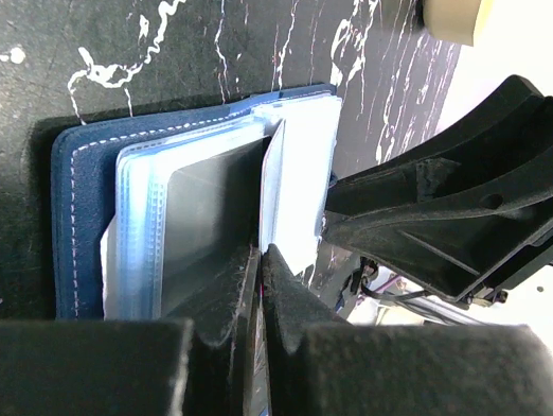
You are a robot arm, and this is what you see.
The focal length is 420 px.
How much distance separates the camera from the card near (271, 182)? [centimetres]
15.9 cm

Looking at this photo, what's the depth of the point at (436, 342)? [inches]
1.3 in

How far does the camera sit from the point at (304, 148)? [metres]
0.179 m

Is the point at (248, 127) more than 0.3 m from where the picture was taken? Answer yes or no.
no

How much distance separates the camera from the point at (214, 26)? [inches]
4.6 in

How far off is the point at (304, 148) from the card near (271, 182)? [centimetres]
2.9 cm

